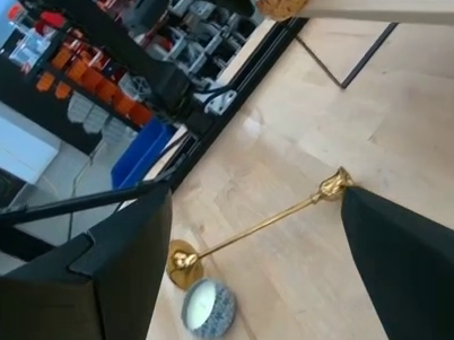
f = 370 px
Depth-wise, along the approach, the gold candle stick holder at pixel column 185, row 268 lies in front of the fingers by 27.7 cm.
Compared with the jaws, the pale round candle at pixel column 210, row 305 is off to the left.
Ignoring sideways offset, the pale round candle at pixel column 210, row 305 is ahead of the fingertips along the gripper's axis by 20.9 cm.
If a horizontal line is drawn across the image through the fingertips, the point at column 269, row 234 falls below it.
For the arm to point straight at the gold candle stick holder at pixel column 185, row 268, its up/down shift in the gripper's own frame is 25.8 cm down.
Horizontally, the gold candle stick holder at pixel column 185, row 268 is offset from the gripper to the left.
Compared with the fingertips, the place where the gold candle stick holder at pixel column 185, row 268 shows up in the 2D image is lower.
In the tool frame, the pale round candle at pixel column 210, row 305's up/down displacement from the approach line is 25.0 cm down.
